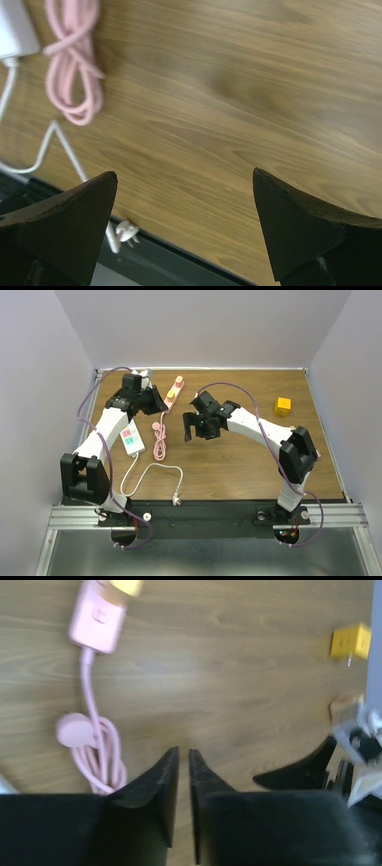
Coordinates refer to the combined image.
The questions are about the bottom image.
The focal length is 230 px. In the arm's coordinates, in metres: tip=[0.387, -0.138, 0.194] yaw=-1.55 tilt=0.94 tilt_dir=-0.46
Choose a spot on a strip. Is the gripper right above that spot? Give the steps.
Strip: pixel (95, 615)
Where the gripper would land: (114, 729)
Error right in the image ≈ -0.023 m
Error up in the image ≈ 0.126 m
Image right, in the arm's axes = (cos(yaw), sin(yaw)) = (cos(-1.55), sin(-1.55)) = (0.021, -1.000)
Image up, in the arm's axes = (-sin(yaw), cos(yaw)) = (1.000, 0.021)
Move = error right · image right + error up · image up = -0.023 · (0.021, -1.000) + 0.126 · (1.000, 0.021) = (0.126, 0.026) m
New position = tip + move = (0.387, -0.138) + (0.126, 0.026) = (0.513, -0.112) m
Length of the move = √(0.126² + 0.026²) = 0.129 m
Lined up (within 0.02 m)? 0.129 ≥ 0.02, so no
